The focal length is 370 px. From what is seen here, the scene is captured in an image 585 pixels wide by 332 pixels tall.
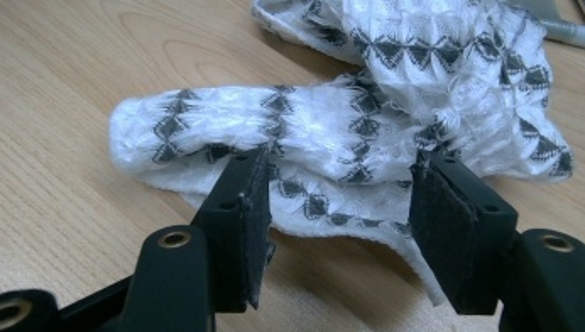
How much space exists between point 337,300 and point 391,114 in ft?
0.226

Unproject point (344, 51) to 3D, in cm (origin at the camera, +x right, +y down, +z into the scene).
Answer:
(2.3, -5.0, 15.9)

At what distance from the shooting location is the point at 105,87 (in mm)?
157

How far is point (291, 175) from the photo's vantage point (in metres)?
0.121

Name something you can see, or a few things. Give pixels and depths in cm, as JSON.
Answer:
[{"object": "cloth", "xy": [359, 122], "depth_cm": 13.7}]

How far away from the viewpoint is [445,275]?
3.13 inches

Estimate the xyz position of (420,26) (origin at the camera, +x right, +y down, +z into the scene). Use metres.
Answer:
(0.043, -0.047, 0.121)

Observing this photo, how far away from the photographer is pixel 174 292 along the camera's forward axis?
57 mm

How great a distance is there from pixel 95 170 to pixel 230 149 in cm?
5.5

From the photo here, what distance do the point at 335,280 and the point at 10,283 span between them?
0.323ft

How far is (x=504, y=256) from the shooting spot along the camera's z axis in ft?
0.228

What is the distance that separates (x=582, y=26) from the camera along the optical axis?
0.698ft

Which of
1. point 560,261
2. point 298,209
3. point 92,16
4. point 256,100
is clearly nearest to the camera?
point 560,261

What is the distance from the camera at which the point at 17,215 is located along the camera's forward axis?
0.405ft

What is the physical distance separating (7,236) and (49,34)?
0.321ft

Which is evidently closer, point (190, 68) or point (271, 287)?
point (271, 287)

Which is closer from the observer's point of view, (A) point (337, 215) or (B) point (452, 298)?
(B) point (452, 298)

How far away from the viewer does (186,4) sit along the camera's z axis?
194 millimetres
